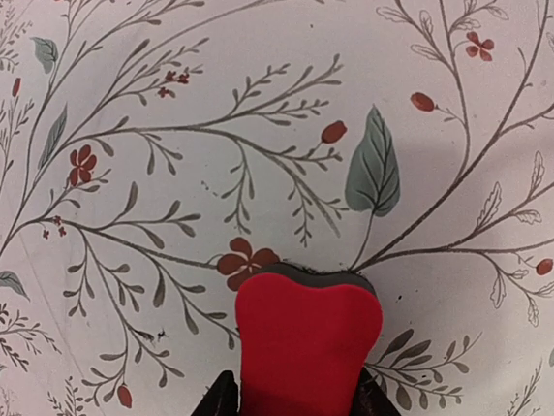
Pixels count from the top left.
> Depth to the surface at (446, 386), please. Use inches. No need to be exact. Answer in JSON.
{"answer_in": 4}
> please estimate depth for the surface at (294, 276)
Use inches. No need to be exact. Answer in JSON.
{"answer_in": 3}
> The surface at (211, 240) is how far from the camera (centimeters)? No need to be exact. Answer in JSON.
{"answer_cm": 10}
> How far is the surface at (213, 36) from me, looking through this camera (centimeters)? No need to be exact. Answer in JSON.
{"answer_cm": 10}
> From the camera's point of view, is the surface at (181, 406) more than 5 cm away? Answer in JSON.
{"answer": true}
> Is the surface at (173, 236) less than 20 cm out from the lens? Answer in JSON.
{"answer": true}
